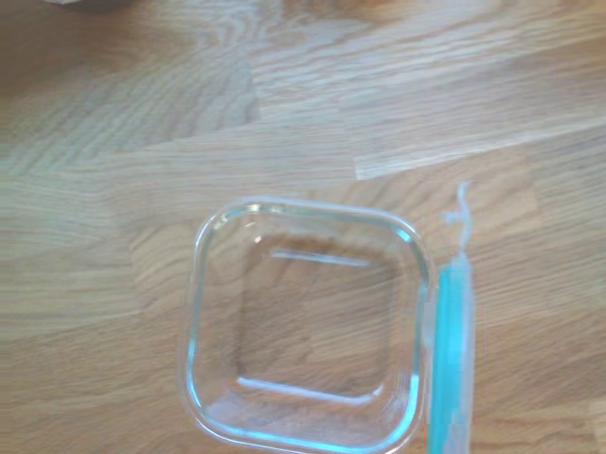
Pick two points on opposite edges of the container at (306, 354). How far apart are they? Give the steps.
Real span ≈ 15.2 cm
Edges: (186, 315), (435, 340)
Span in the image = √((435 - 186)² + (340 - 315)²) = 250 px
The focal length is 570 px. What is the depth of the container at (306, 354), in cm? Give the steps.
Distance from the camera = focal length · real span / span in the image = 570 · 15.2 / 250 = 34.7 cm
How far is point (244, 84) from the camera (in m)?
0.357
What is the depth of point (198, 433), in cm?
34.8
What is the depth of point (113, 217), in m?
0.360
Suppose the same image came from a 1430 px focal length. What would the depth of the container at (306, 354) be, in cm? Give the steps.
Distance from the camera = focal length · real span / span in the image = 1430 · 15.2 / 250 = 86.9 cm
